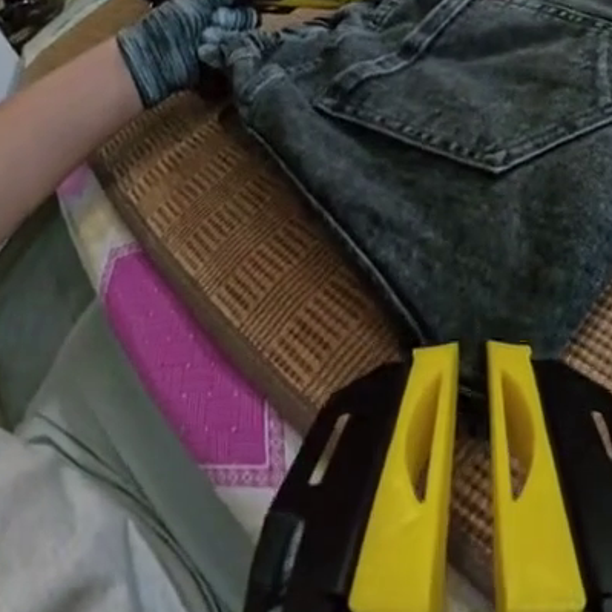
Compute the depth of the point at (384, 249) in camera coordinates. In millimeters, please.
It's 207 millimetres away.
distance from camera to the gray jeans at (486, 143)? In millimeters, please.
It's 205 millimetres away.
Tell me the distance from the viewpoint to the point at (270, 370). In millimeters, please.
The depth is 231 millimetres.
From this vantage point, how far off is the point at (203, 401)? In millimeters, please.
Approximately 247 millimetres.
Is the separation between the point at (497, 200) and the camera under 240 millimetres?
Yes.
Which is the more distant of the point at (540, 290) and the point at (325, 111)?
Looks like the point at (325, 111).
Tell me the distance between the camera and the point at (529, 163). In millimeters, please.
The camera is 188 millimetres from the point at (529, 163).
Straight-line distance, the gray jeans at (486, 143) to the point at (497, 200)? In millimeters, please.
That's roughly 39 millimetres.
